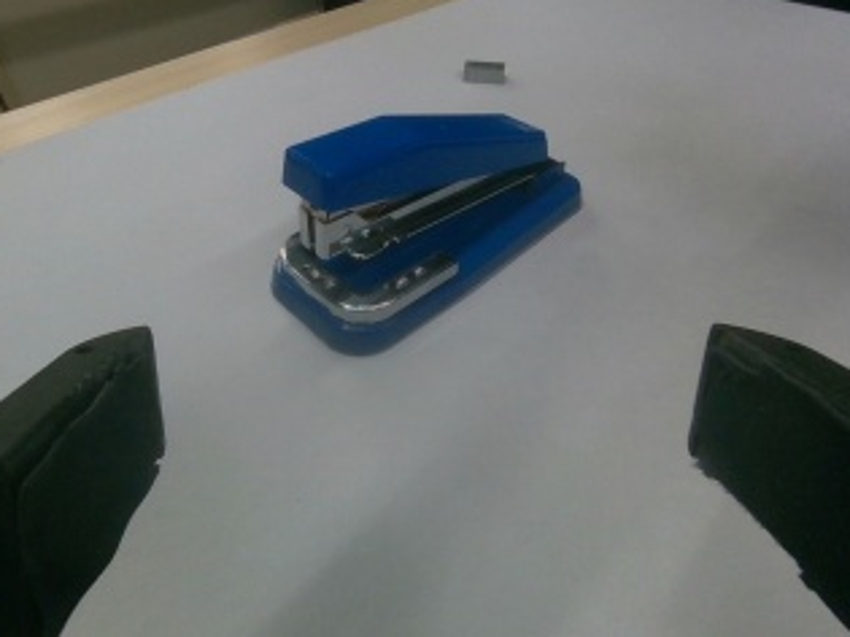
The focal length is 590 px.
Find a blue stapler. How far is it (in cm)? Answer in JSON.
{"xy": [433, 192], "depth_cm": 20.9}
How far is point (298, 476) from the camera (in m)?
0.17
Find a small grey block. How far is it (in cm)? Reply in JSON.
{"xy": [481, 71], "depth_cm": 34.1}
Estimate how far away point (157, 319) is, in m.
0.21
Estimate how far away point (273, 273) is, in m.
0.22
